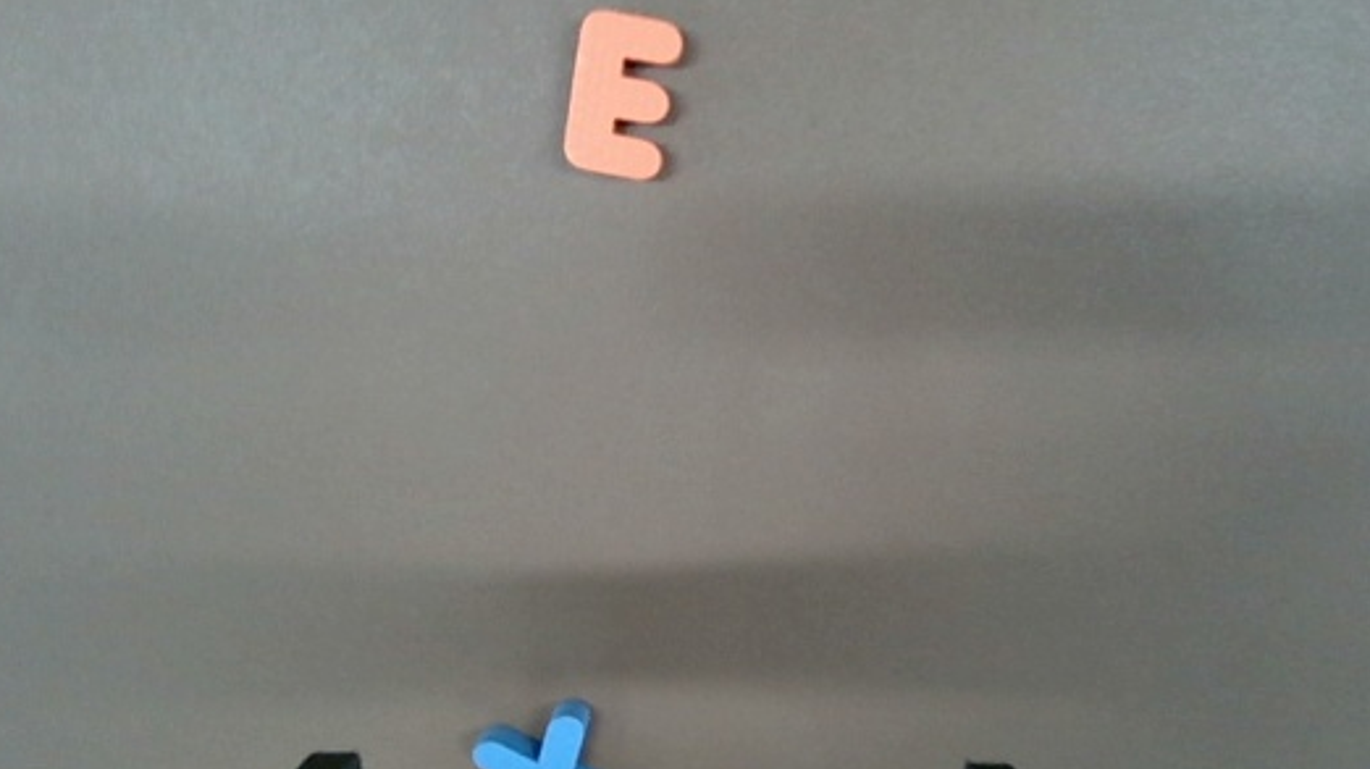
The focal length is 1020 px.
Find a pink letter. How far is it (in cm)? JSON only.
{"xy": [618, 40], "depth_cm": 20.4}
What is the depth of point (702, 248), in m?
0.22
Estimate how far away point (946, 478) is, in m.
0.23
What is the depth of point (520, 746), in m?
0.25
